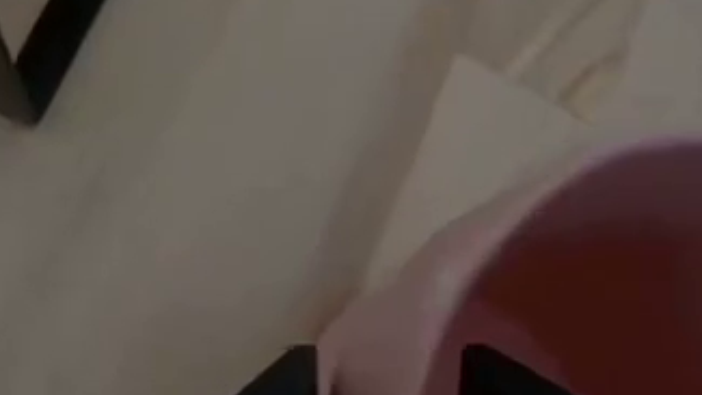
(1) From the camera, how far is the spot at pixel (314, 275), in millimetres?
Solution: 174 millimeters.
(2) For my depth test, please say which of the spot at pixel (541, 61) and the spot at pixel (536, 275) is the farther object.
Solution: The spot at pixel (541, 61).
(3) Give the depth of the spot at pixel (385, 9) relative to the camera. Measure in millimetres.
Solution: 196 millimeters.
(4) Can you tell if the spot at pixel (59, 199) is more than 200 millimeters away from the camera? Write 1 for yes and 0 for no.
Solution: 0
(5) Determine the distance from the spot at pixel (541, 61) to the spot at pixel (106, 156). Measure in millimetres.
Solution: 123 millimeters.
